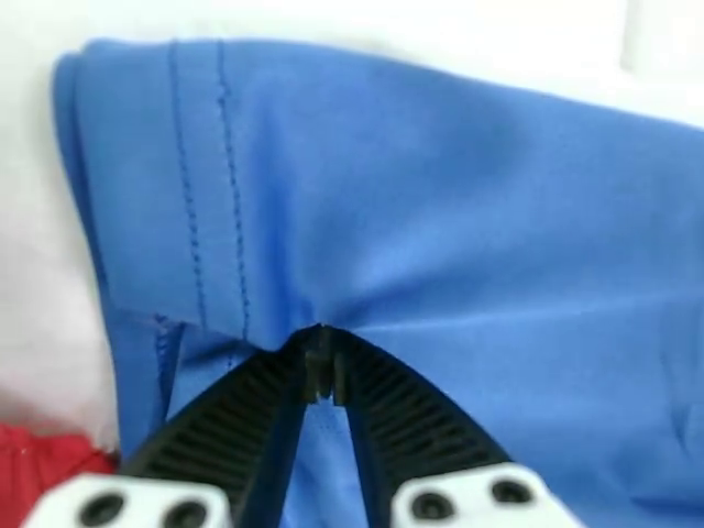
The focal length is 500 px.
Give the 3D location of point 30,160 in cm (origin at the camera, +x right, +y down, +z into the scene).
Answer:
(-6.7, -2.2, 10.4)

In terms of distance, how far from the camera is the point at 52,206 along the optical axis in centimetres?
10.9

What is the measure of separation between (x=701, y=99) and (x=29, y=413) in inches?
7.18

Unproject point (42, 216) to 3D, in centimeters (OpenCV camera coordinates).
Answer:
(-6.8, -1.1, 11.0)

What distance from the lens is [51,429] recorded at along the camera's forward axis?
0.138m

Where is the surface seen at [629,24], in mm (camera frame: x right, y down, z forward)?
(55, -47, 98)

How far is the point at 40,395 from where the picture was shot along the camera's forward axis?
13.4 cm

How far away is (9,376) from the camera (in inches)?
5.11

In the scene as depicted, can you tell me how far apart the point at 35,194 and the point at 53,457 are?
69 millimetres

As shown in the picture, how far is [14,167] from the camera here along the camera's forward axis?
10.3cm

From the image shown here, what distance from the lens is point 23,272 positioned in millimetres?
116

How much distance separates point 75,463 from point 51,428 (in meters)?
0.015

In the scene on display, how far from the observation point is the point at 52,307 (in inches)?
4.77

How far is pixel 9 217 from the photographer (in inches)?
4.31

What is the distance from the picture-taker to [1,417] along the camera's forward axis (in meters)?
0.137
